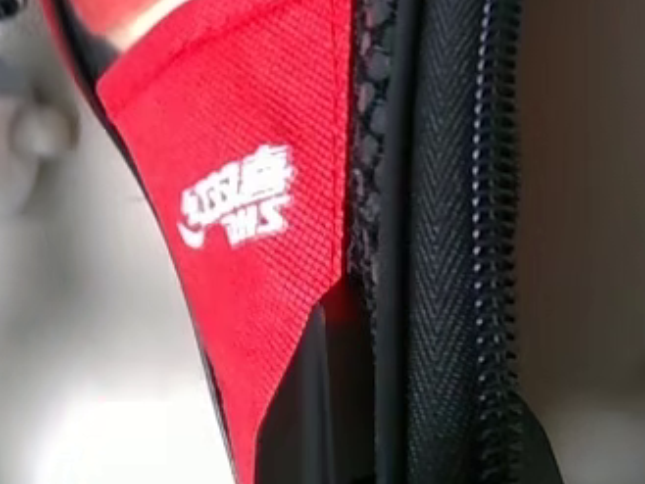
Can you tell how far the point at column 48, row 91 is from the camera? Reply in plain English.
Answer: Somewhere near 0.244 metres.
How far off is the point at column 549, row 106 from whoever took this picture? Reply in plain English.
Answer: Approximately 0.125 metres.
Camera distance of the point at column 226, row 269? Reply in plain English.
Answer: 0.150 metres from the camera.
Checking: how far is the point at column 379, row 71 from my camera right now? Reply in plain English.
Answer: It's about 0.098 metres away.
